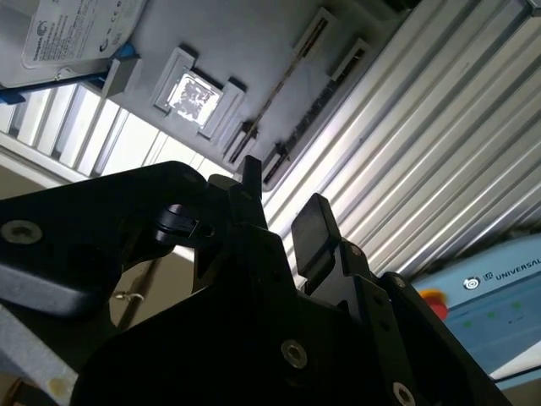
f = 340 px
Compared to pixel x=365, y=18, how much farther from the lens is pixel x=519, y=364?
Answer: 6.3 inches
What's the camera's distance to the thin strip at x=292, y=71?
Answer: 10.9 inches
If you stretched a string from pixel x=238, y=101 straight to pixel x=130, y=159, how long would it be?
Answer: 4.9 inches
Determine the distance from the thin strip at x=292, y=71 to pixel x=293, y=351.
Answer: 10.0 inches
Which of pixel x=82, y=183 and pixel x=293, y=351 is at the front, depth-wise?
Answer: pixel x=293, y=351
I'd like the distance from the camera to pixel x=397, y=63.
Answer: 11.1 inches
